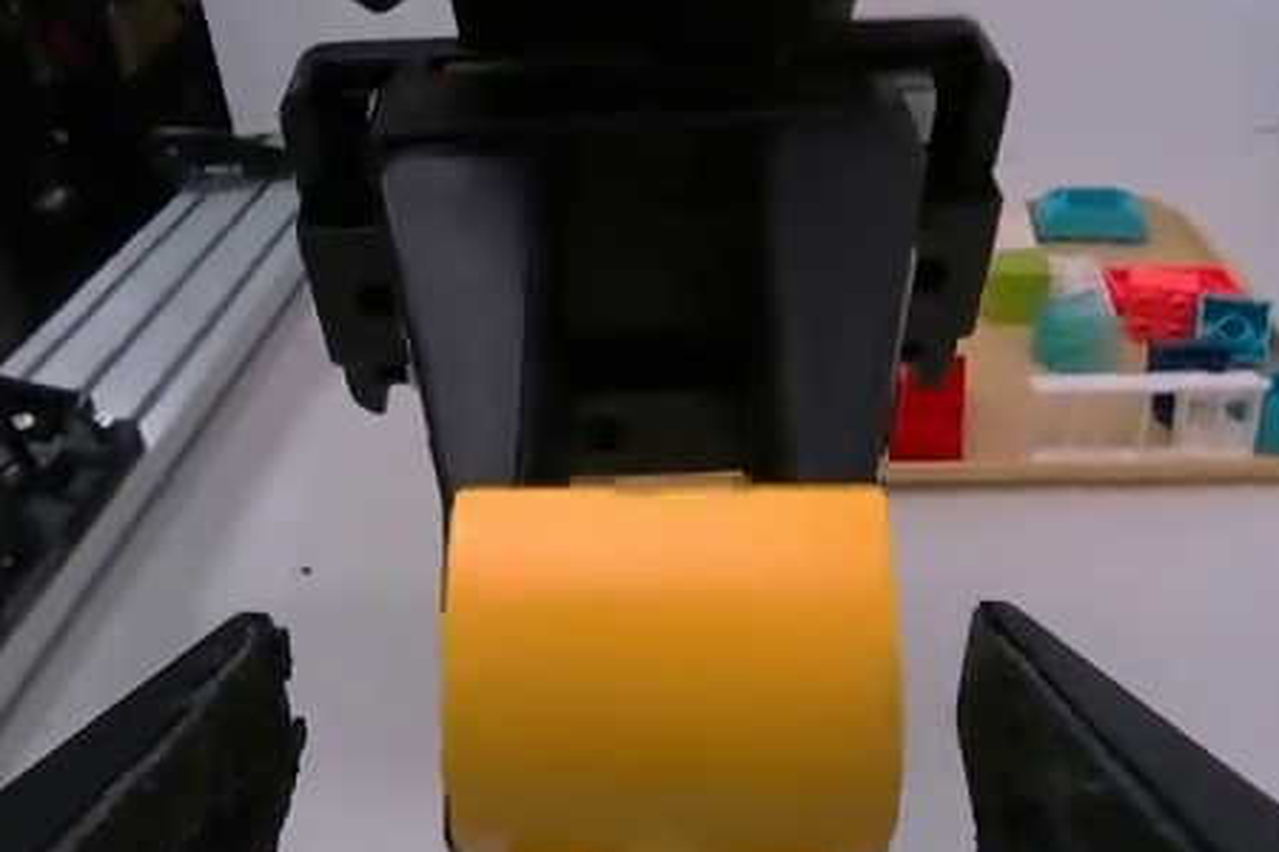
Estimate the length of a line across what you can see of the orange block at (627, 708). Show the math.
True size ~ 3.2 cm
Endpoints: (440, 708), (901, 708)
Apparent size = 901 - 440 = 461 px
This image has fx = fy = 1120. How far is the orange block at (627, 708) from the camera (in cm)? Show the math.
Depth = focal length * true size / apparent size = 1120 * 3.2 / 461 = 7.8 cm
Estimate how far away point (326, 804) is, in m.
0.38
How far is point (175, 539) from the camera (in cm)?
50.7
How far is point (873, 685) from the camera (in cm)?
7.6
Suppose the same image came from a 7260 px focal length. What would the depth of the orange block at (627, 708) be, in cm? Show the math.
Depth = focal length * true size / apparent size = 7260 * 3.2 / 461 = 50.4 cm
